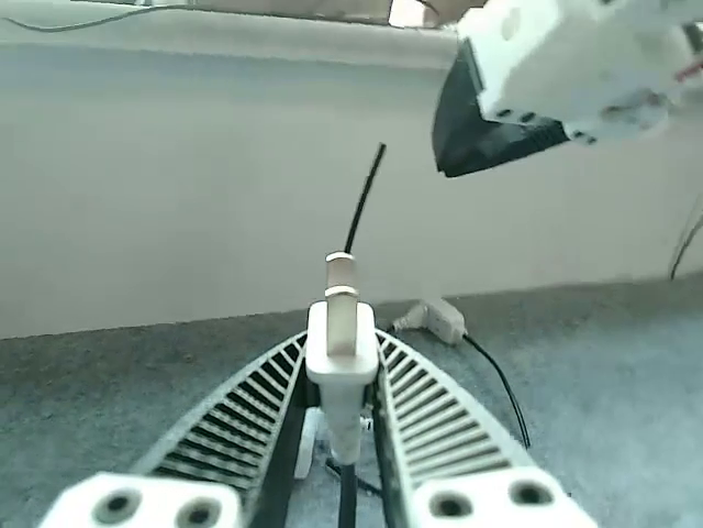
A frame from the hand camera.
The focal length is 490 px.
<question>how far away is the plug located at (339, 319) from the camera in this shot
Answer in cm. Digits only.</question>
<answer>11.4</answer>
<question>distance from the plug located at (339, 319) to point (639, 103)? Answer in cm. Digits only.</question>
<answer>14.9</answer>
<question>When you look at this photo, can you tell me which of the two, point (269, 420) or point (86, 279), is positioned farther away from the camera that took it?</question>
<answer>point (86, 279)</answer>
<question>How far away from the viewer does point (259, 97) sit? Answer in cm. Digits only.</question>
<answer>41.4</answer>
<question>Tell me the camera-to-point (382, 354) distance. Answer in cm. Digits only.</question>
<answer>11.9</answer>
